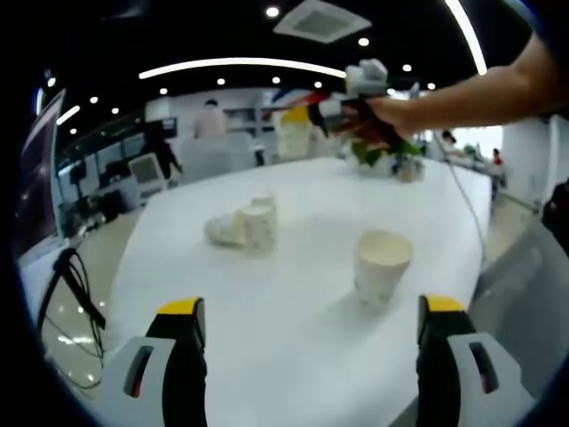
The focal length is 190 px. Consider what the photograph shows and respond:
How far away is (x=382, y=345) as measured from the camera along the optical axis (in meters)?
0.172

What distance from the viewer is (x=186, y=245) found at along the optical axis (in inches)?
15.02

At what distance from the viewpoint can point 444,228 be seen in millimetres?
402

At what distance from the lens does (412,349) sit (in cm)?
15.7

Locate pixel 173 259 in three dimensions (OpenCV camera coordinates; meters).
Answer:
(-0.279, 0.087, 0.330)

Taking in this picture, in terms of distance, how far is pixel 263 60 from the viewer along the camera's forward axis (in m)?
2.728

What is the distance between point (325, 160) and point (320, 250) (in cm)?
108.7

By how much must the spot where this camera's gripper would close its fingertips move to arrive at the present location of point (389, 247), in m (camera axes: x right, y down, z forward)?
(0.099, -0.018, 0.071)

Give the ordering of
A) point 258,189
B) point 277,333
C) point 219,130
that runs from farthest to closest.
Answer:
point 219,130 → point 258,189 → point 277,333

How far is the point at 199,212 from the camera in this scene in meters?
0.555

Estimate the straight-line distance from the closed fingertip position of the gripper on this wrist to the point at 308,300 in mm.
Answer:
142

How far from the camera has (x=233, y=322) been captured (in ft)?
0.697

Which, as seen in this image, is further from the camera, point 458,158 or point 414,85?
point 458,158

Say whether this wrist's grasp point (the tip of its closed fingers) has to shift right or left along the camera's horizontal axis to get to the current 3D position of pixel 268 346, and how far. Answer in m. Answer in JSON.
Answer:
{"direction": "left", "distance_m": 0.038}

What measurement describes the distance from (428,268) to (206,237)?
0.449 metres

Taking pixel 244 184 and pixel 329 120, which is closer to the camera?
pixel 329 120

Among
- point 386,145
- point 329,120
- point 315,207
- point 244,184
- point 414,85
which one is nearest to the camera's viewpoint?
point 329,120

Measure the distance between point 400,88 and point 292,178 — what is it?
19.467 ft

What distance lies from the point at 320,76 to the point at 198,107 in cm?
398.2

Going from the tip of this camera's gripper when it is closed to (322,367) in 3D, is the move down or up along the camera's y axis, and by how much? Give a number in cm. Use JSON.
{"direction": "down", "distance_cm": 11.0}

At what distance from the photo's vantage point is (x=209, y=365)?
0.149 meters

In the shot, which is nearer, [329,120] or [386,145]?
[329,120]

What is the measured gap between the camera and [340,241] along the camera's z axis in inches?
15.11

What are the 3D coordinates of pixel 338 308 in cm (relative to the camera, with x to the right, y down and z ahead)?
(4.7, 12.1, 23.4)

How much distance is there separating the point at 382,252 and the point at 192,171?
44.29 inches

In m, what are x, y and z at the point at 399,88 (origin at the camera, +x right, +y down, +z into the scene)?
(2.965, -4.020, 4.281)

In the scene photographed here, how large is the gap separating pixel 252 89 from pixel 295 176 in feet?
16.596
